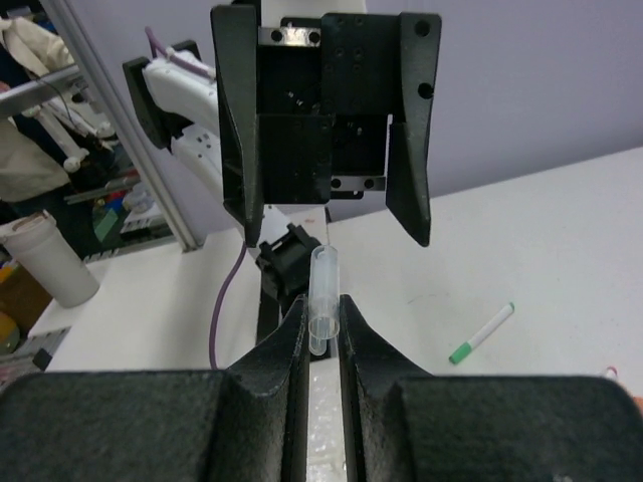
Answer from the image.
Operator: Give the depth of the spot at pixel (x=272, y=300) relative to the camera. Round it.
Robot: approx. 0.66 m
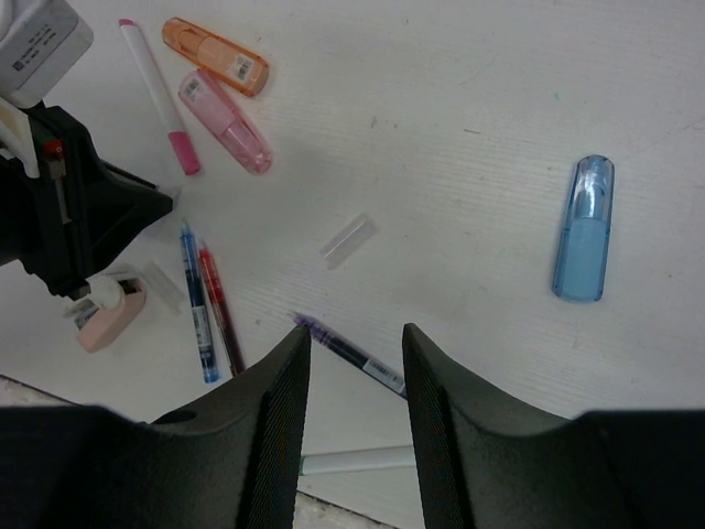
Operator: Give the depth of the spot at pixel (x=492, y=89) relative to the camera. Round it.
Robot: approx. 0.26 m
